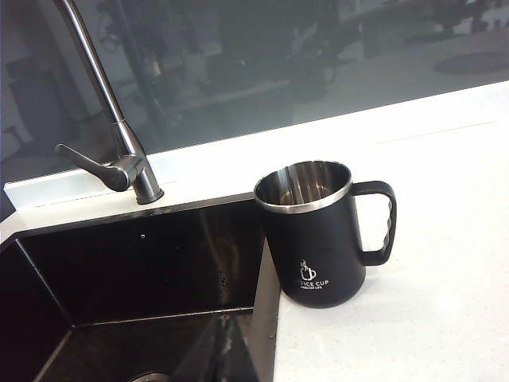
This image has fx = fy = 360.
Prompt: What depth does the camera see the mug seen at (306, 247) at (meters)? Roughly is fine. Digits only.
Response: 0.29

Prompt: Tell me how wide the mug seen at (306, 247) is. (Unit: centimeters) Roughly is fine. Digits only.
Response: 11

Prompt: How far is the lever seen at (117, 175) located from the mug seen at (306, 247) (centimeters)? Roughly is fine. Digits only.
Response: 36

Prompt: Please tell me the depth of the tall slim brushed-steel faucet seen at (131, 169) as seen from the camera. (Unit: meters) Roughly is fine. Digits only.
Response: 0.56

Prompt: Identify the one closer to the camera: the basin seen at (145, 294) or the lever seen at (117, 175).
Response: lever

